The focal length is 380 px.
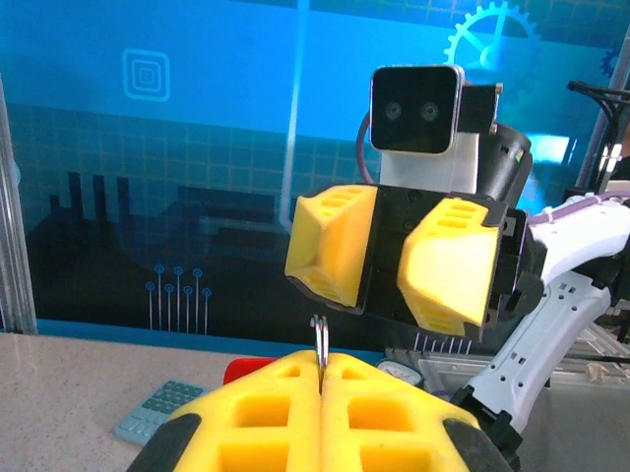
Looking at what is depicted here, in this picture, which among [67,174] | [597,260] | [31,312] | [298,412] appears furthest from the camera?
[31,312]

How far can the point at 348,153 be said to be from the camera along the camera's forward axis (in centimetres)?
65.9

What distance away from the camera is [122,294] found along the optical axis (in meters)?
0.75

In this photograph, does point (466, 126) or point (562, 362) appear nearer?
point (466, 126)

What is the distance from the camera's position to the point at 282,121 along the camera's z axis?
641 mm

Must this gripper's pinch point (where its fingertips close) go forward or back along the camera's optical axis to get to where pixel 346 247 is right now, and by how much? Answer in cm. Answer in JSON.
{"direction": "forward", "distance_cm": 5.9}

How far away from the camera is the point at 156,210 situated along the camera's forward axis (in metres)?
0.69

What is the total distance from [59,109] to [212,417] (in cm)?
74.3

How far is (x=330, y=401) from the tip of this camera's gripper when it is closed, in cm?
2.6

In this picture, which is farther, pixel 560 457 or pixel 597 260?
pixel 560 457

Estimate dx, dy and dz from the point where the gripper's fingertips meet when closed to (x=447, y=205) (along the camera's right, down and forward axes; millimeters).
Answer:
(54, -47, 65)

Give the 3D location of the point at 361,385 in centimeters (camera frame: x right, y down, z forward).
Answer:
(0.9, 2.9, 7.3)

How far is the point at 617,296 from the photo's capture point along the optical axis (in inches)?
16.76

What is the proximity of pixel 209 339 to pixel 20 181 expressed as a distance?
446 mm

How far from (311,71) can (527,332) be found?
48.5cm

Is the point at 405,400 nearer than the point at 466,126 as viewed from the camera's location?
Yes

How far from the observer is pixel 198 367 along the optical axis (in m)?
0.67

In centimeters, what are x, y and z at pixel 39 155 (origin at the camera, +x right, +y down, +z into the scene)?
(-47.9, -13.9, 66.0)

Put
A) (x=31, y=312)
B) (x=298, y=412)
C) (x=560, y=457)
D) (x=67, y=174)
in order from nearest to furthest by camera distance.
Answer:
(x=298, y=412)
(x=560, y=457)
(x=67, y=174)
(x=31, y=312)

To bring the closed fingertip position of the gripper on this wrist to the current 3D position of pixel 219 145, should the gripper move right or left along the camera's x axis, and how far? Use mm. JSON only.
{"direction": "left", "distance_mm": 165}

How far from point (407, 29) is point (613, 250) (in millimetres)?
424

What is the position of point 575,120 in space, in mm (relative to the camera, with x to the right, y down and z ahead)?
(439, -194, 639)

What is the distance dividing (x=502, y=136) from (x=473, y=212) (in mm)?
122

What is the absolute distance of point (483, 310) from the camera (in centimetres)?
12.6

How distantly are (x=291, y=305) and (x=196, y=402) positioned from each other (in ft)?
2.28

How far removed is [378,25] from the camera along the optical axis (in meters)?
0.59

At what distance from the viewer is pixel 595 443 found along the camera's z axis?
1.968 feet
